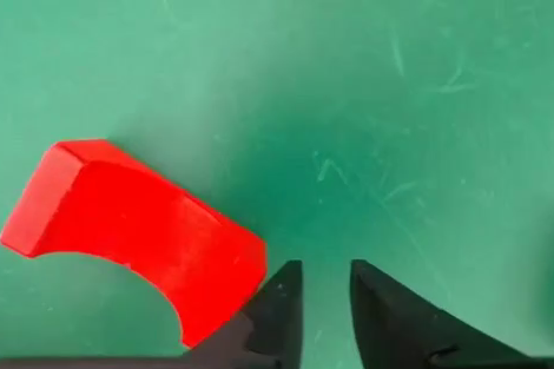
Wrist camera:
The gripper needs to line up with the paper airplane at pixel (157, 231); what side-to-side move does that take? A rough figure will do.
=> There isn't a paper airplane in this view.
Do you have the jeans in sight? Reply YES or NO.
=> NO
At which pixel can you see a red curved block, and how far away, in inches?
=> (133, 230), 4 inches
